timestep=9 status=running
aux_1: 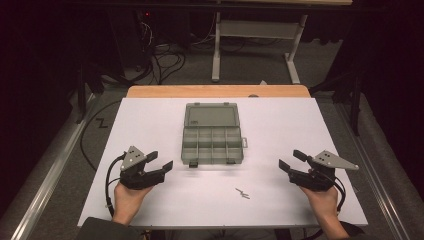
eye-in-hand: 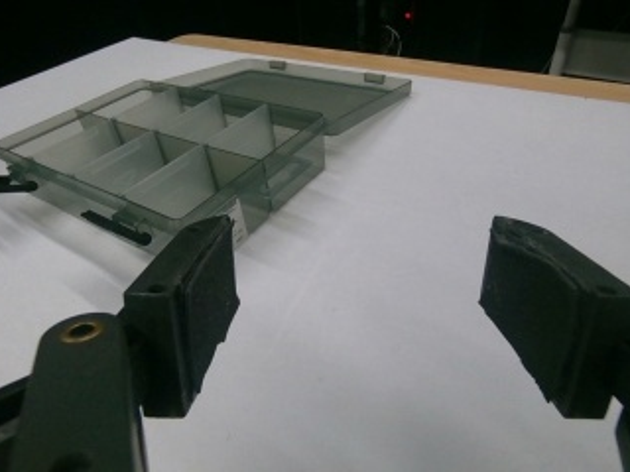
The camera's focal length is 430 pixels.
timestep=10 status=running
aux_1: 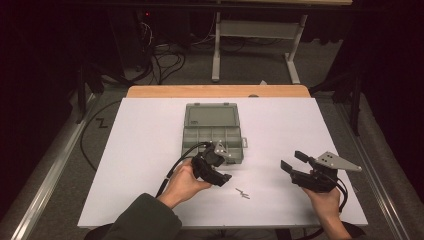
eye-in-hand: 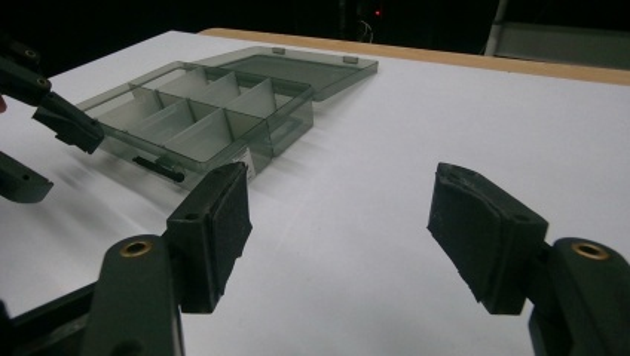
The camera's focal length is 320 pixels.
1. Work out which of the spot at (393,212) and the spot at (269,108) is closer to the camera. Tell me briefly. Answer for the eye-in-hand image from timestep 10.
The spot at (393,212) is closest.
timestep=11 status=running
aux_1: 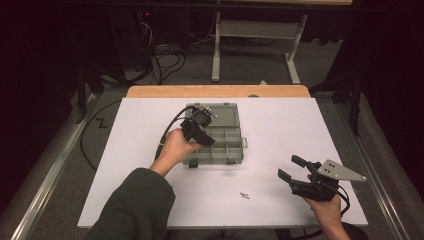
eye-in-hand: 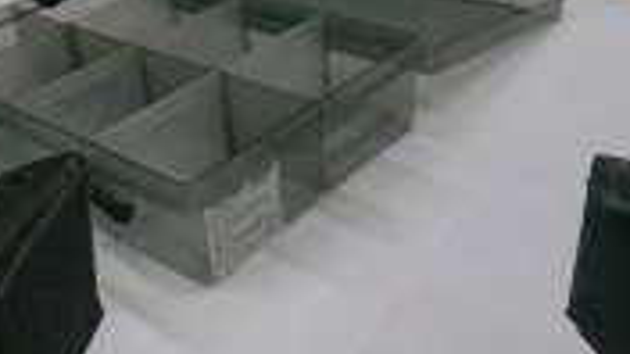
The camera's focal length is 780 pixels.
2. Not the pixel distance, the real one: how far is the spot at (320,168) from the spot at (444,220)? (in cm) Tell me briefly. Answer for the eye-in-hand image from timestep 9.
It comes to 9.4 cm.
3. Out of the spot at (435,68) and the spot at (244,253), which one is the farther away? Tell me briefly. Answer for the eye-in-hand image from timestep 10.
The more distant is the spot at (435,68).
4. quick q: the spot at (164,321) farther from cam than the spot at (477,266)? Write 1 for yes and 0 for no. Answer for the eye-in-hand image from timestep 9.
0
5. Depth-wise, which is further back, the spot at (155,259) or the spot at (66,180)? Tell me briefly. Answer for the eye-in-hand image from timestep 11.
It's the spot at (155,259).
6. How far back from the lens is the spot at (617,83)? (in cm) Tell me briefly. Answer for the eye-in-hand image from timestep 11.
About 35.3 cm.
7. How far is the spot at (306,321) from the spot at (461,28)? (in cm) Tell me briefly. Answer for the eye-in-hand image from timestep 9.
It's about 163.0 cm.
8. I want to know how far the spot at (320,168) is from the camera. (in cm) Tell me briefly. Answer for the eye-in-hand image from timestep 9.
It's about 29.8 cm away.
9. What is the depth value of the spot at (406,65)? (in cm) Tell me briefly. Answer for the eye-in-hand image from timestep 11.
I'd say 30.4 cm.
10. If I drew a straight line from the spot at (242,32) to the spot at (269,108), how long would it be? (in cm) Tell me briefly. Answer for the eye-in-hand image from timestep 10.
Close to 40.1 cm.
